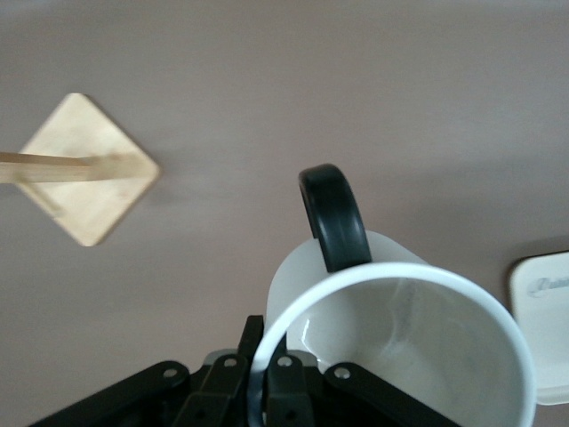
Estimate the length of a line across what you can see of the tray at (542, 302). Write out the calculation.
Actual size ≈ 21.7 cm
Opposite edges: (538, 256), (538, 404)
Size in the image = 404 − 256 = 148 px
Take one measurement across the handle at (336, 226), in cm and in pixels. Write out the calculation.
Actual size ≈ 3.9 cm
Opposite edges: (320, 166), (348, 267)
Size in the image = √((348 − 320)² + (267 − 166)²) = 105 px
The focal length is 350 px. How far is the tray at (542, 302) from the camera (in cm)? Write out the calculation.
Distance from the camera = focal length × actual size / size in the image = 350 × 21.7 / 148 = 51.3 cm
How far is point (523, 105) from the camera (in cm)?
45.9
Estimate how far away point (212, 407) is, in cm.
8.8
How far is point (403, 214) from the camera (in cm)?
48.2
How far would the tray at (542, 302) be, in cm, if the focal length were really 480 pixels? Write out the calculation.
Distance from the camera = focal length × actual size / size in the image = 480 × 21.7 / 148 = 70.4 cm
